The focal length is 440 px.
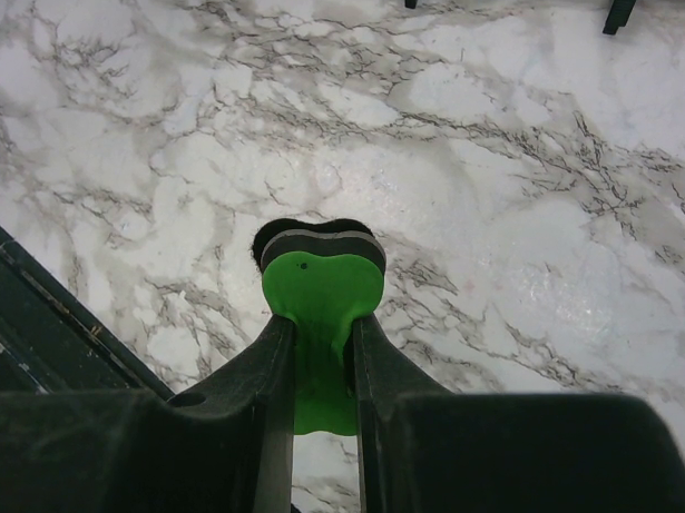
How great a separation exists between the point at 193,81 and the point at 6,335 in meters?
0.320

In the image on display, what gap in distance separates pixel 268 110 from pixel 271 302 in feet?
0.999

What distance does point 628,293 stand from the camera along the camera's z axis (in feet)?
0.942

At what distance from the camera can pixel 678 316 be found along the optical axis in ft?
0.909

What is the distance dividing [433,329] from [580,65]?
8.68 inches

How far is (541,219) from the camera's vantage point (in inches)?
12.15

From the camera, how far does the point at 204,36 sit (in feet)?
1.364

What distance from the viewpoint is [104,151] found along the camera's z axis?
43.6cm

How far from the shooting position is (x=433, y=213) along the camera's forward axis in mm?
332

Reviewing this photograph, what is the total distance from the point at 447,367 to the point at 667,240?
0.170m

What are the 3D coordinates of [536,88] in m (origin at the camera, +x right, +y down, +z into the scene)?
(0.144, -0.125, 0.320)

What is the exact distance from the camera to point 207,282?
38.3 cm

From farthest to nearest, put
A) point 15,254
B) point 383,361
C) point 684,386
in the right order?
point 15,254, point 684,386, point 383,361

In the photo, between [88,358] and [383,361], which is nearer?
[383,361]

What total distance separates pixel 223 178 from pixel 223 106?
0.225 ft

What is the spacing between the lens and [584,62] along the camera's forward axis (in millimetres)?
312

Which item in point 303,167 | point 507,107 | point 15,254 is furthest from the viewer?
point 15,254

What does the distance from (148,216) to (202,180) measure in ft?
0.210

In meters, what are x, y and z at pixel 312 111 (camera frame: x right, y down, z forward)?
(-0.026, -0.123, 0.372)

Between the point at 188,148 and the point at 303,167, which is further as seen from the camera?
the point at 188,148

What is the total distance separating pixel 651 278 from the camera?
284mm

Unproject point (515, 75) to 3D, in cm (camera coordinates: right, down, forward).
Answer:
(13.0, -13.7, 32.5)

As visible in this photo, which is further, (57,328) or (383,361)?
(57,328)
